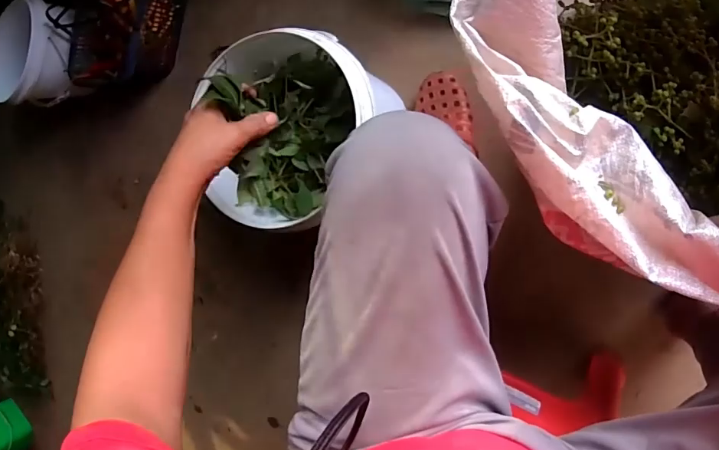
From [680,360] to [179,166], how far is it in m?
0.691

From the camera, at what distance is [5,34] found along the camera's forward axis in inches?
29.47

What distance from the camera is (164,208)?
1.224ft

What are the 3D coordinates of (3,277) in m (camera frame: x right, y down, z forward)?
(-1.065, 0.112, 1.107)

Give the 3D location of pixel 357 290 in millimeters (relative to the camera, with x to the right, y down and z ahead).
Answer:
(-1, 45, 323)

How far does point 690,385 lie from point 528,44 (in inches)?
20.99

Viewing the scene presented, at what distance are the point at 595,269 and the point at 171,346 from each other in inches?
23.79

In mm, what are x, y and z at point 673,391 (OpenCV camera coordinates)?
(477, 232, 558)

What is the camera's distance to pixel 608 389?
0.584m

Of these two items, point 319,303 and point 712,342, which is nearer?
point 319,303

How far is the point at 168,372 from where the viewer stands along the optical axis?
31.5 centimetres

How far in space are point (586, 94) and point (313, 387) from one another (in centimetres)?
37.3

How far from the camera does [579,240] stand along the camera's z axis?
378mm

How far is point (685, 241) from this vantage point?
269 millimetres

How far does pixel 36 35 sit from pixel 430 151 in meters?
0.889

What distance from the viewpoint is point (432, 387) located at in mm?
347

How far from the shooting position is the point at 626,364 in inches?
25.99

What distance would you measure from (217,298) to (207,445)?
39.3 centimetres

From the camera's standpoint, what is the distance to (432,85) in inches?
27.44
